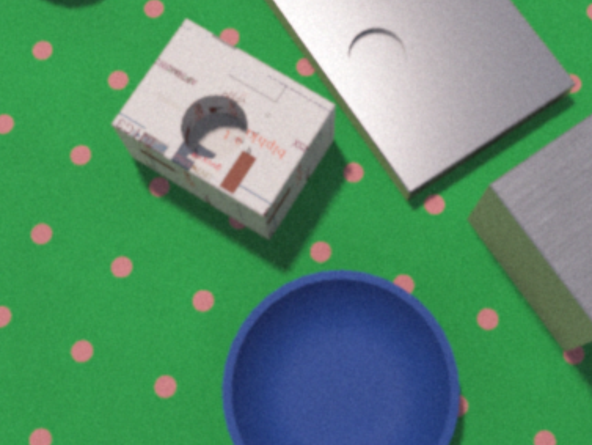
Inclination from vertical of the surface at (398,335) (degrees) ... 47
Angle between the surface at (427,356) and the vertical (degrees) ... 35
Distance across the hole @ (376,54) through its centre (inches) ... 0.8
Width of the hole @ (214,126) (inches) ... 0.9
